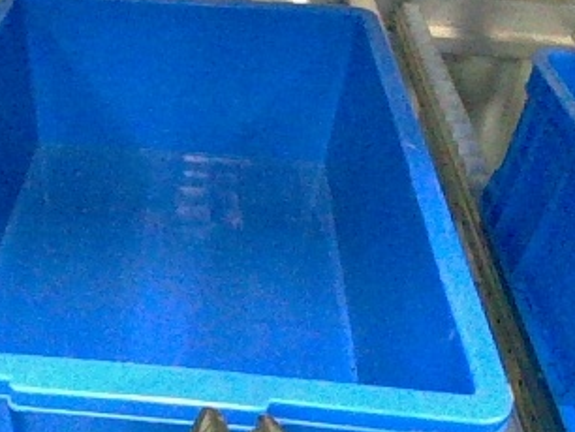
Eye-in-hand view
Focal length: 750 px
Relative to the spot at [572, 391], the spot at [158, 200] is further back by 17.4 centimeters.
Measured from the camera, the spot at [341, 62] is 72.3 centimeters away.
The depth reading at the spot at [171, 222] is 66.8 centimeters.
